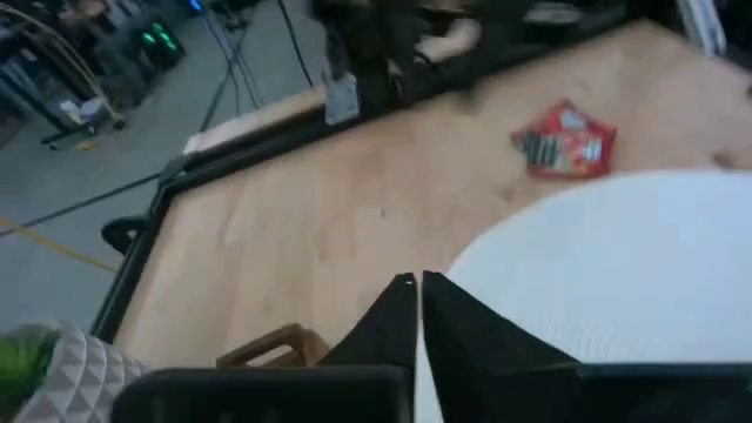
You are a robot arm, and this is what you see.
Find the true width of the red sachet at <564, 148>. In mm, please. 99mm.
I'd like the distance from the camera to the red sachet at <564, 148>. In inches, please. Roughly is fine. 15in.
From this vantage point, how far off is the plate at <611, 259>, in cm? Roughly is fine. 29cm.
